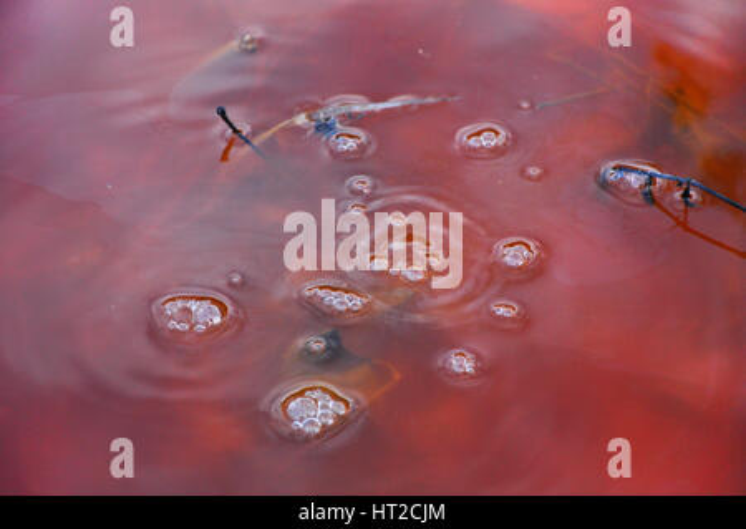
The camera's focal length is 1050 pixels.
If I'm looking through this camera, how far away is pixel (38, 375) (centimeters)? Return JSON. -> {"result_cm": 42.0}
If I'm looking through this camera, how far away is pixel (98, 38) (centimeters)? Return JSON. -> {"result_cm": 52.5}
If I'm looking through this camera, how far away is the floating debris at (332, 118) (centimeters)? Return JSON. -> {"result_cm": 48.3}
